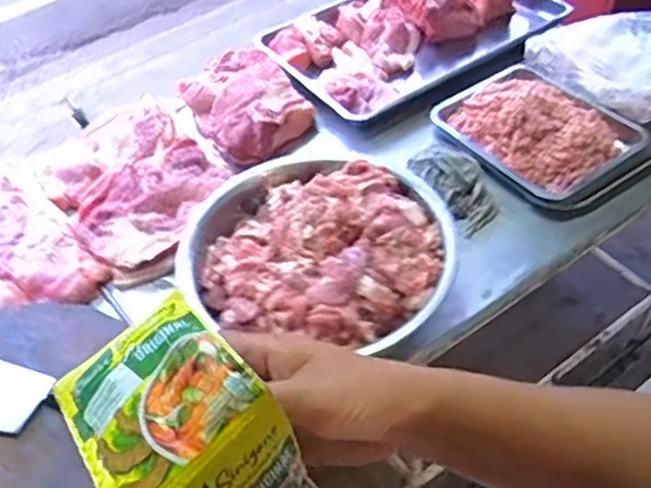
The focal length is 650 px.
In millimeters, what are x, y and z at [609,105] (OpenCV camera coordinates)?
(501, -245, 1155)

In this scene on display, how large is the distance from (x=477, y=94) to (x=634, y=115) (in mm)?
266

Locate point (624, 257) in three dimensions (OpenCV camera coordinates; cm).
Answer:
(86.3, 3.9, 189.0)

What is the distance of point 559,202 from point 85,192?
2.642 ft

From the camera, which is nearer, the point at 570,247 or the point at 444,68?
the point at 570,247

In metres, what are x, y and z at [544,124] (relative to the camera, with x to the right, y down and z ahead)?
(0.365, -0.199, 1.090)

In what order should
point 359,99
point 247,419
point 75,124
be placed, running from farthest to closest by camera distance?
point 75,124, point 359,99, point 247,419

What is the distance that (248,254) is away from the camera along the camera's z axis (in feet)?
2.917

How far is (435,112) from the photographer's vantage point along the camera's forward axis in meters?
1.193

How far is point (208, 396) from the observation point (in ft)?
1.019

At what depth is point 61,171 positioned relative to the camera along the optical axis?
45.87 inches

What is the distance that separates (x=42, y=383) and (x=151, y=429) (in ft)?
1.803

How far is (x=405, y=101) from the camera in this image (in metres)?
1.247

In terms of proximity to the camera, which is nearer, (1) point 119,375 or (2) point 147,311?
(1) point 119,375

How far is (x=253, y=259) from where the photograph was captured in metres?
0.879

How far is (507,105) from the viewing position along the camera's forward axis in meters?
1.117

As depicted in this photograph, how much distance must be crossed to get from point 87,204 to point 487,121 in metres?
0.693

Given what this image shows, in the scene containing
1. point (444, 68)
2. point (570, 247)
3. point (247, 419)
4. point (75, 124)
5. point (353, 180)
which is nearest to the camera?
point (247, 419)

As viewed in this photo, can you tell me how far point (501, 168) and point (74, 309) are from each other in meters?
0.713

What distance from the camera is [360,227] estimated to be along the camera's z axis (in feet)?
2.874

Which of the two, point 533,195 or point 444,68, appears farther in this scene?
point 444,68

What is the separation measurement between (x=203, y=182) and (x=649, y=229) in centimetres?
144.9

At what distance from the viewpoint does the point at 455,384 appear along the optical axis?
0.380 meters
